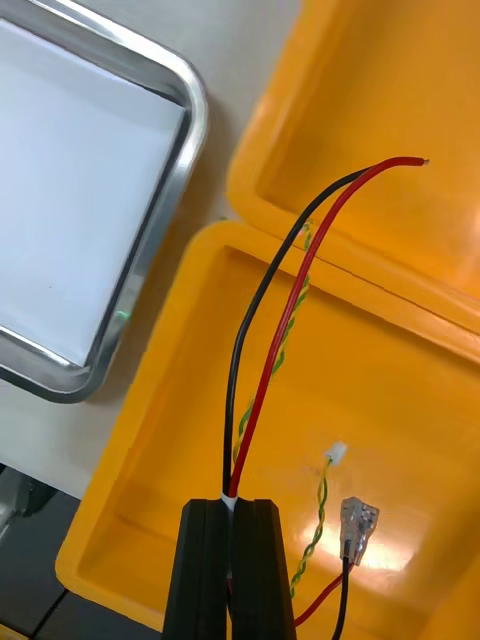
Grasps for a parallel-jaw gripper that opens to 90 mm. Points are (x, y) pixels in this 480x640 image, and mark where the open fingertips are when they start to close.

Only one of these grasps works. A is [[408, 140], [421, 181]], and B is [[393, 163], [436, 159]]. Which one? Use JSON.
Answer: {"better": "A", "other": "finger_hits_object"}

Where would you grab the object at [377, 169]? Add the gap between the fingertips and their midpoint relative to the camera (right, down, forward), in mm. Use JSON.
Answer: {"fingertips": [[391, 128], [413, 199]], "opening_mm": 48, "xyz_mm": [113, -103, 259]}

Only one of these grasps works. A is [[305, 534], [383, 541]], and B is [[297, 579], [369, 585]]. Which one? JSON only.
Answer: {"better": "A", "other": "off_balance"}

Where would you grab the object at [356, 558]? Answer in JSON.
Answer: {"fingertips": [[318, 530], [376, 530]]}

